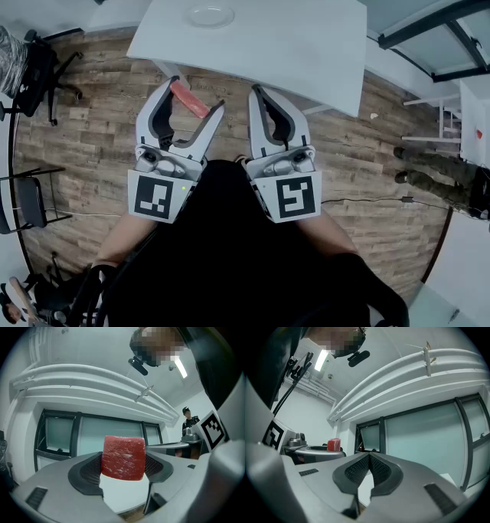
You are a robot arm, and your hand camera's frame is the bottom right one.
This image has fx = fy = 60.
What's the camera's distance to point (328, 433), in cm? roughly 196 cm
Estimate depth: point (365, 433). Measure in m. roughly 1.71 m
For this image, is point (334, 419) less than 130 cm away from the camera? no
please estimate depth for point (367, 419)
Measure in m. roughly 1.45 m
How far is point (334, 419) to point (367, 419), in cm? roughly 131 cm
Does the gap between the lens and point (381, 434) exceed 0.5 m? yes
